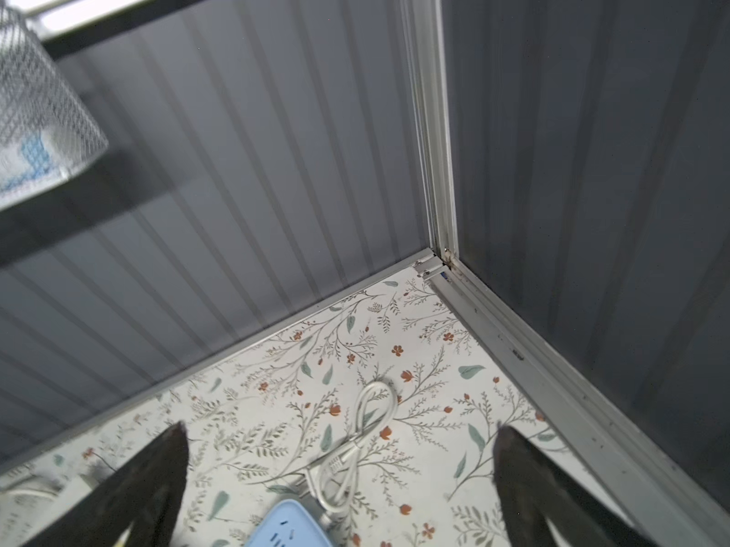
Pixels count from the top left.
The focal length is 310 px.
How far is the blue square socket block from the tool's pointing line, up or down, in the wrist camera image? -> 27.6 cm down.
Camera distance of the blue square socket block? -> 31.2 cm.
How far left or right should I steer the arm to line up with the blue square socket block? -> 5.1 cm left.
